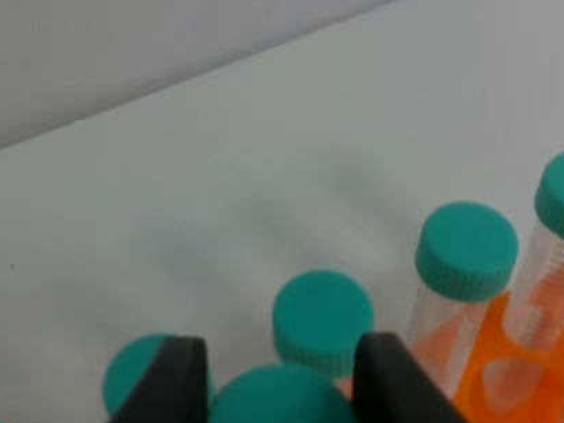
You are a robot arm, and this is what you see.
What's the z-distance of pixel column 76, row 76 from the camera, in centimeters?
35.7 cm
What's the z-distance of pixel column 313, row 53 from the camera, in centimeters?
39.8 cm
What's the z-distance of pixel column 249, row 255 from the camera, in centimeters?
31.8 cm
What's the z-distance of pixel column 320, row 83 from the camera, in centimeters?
38.4 cm
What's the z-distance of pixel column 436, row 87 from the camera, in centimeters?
38.2 cm
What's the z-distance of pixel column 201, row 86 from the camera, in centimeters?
38.1 cm
